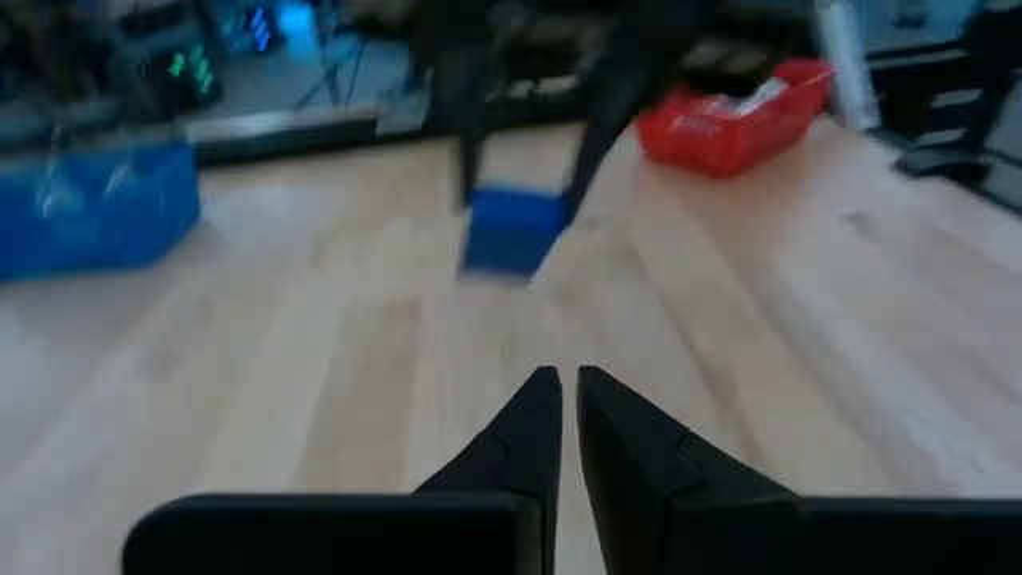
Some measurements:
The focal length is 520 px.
Which sits in front relative to the camera, the red tray or the blue block near (516,226)?
the blue block
width of the blue block near (516,226)?
about 32 mm
